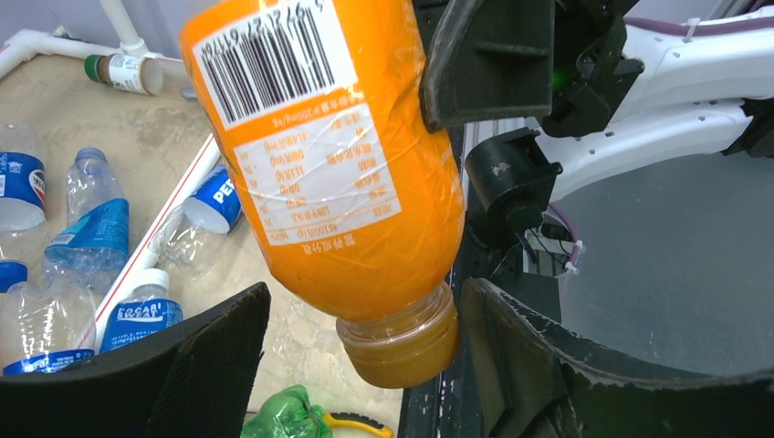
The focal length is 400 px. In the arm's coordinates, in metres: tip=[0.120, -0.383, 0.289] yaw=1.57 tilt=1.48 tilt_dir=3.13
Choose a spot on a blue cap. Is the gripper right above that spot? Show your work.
Blue cap: pixel (15, 273)
Where the gripper would land: (372, 285)
Offset right in the picture ~ -0.364 m
Offset up in the picture ~ 0.126 m
Picture right, in the arm's axes = (cos(yaw), sin(yaw)) = (cos(1.57), sin(1.57)) = (0.001, 1.000)
Picture up, in the arm's axes = (-sin(yaw), cos(yaw)) = (-1.000, 0.001)
Move = offset right * picture right + offset up * picture up = -0.364 * (0.001, 1.000) + 0.126 * (-1.000, 0.001) = (-0.126, -0.364) m
Target = tip + move = (0.120, -0.383) + (-0.126, -0.364) = (-0.006, -0.747) m
Length of the move = sqrt((-0.126)**2 + (-0.364)**2) = 0.385 m
Lined up (within 0.02 m)? 0.385 >= 0.02, so no
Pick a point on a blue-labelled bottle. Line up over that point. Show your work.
Blue-labelled bottle: pixel (87, 251)
Where the gripper would land: (372, 285)
Offset right in the picture ~ -0.297 m
Offset up in the picture ~ 0.148 m
Picture right, in the arm's axes = (cos(yaw), sin(yaw)) = (cos(1.57), sin(1.57)) = (0.001, 1.000)
Picture up, in the arm's axes = (-sin(yaw), cos(yaw)) = (-1.000, 0.001)
Move = offset right * picture right + offset up * picture up = -0.297 * (0.001, 1.000) + 0.148 * (-1.000, 0.001) = (-0.148, -0.297) m
Target = tip + move = (0.120, -0.383) + (-0.148, -0.297) = (-0.028, -0.680) m
Length of the move = sqrt((-0.148)**2 + (-0.297)**2) = 0.332 m
Lined up before moving (within 0.02 m)? 0.332 >= 0.02, so no
